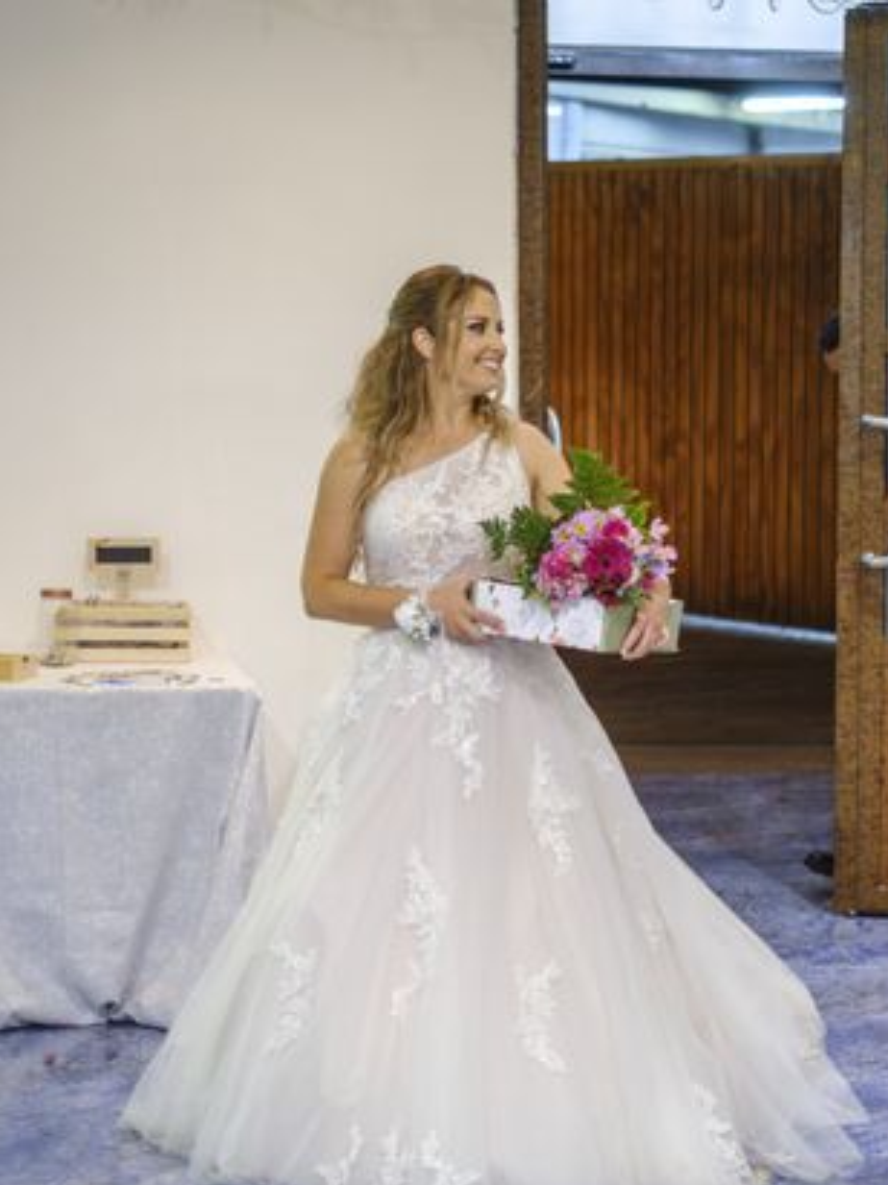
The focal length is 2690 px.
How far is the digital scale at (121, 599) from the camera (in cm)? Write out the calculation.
Endpoints: (53, 619), (193, 619)
Physical size: about 32.7 cm
Size in the image = 193 - 53 = 140 px
Distance from the camera = focal length * physical size / size in the image = 2690 * 32.7 / 140 = 628.3 cm
